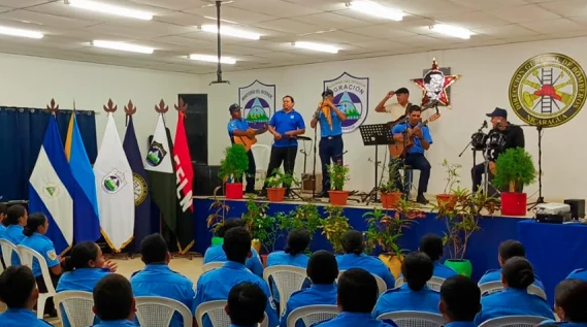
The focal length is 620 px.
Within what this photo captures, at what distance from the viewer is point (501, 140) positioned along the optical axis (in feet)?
25.9

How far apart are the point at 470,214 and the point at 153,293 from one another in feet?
13.3

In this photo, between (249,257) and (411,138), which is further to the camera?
(411,138)

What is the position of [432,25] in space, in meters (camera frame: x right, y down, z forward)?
(1.87, -1.86, 8.38)

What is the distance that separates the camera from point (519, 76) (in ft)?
32.0

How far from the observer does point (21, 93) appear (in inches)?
403

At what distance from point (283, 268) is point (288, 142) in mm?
5144

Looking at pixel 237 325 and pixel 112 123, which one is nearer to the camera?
pixel 237 325

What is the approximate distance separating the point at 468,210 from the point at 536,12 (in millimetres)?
2703

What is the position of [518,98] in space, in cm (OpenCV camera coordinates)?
(357, -103, 983)

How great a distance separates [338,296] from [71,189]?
252 inches

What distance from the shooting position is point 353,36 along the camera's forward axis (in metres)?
9.21

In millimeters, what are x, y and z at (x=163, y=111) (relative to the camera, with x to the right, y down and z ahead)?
(-1883, -745, 9093)

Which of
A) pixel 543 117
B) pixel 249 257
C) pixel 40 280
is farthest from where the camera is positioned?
pixel 543 117

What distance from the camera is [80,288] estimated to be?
4.21 metres

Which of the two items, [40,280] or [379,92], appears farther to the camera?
[379,92]

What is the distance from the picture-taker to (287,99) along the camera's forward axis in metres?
9.65

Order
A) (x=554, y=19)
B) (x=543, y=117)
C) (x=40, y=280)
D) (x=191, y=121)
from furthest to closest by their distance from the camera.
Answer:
(x=191, y=121) > (x=543, y=117) > (x=554, y=19) > (x=40, y=280)

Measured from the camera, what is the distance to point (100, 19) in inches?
305

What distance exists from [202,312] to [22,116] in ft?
25.2

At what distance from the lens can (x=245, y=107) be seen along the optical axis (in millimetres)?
12991

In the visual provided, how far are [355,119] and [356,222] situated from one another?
4.03m

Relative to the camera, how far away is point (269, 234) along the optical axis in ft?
28.1
